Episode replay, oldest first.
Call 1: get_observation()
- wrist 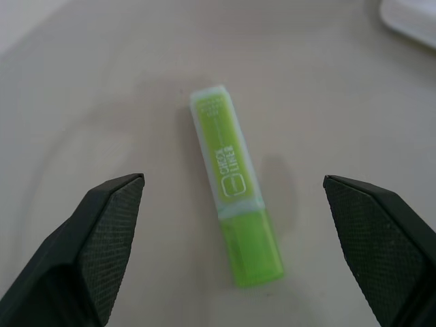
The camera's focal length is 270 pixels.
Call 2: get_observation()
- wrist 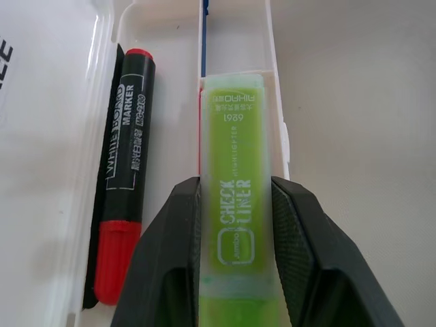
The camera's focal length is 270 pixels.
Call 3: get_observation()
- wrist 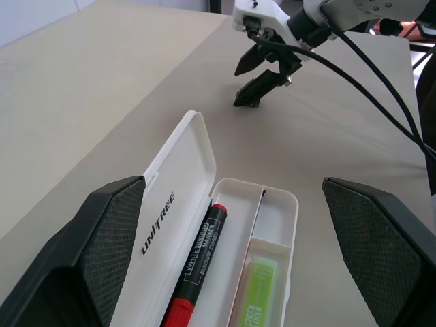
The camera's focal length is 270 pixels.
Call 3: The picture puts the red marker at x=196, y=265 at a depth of 21.0 centimetres.
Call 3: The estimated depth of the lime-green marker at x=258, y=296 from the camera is 19.9 centimetres.
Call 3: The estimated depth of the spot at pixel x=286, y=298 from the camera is 19.6 centimetres.
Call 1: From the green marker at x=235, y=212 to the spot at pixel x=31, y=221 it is 11.2 centimetres.
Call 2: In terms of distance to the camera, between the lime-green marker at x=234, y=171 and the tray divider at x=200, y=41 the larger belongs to the tray divider.
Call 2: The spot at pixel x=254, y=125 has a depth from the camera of 9.5 centimetres.
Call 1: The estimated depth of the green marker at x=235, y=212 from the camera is 12.4 centimetres.
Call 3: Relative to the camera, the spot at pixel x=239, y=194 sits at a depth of 26.6 centimetres.
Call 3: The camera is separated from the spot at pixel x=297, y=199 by 24.9 centimetres.
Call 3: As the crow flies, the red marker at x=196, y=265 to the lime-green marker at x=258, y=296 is 5.2 centimetres.
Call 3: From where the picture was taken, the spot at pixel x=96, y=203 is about 7.1 centimetres away.
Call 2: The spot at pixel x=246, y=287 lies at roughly 8.3 centimetres from the camera.
